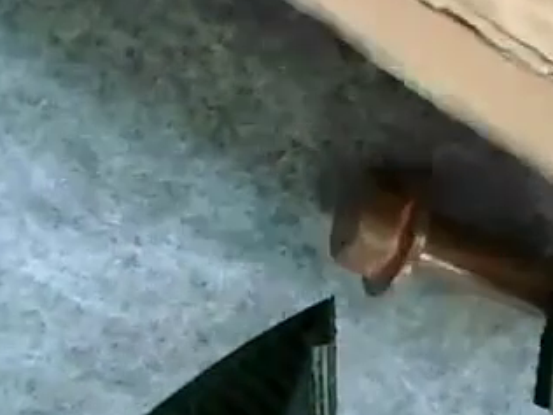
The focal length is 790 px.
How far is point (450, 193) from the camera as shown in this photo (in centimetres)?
11.6

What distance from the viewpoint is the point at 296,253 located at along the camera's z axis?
0.120 metres

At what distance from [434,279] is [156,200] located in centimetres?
4.3

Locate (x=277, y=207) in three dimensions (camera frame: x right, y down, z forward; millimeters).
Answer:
(0, 0, 117)

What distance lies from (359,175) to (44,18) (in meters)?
0.047

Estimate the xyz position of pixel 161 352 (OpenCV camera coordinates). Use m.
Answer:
(-0.018, 0.023, 0.128)

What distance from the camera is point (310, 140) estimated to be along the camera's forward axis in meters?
0.113

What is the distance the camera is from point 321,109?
0.365 feet

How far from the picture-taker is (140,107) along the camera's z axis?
11.2 centimetres

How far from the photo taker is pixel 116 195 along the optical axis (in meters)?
0.118

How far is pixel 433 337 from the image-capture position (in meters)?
0.125

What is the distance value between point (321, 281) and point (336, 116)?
0.087ft

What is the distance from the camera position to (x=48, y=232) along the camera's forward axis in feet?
0.396

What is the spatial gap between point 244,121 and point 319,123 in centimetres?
1.1

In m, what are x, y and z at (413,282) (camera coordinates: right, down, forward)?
(0.021, 0.012, 0.121)

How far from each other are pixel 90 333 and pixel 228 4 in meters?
0.056

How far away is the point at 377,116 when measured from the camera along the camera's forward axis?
0.111 m

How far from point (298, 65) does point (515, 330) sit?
0.179 feet
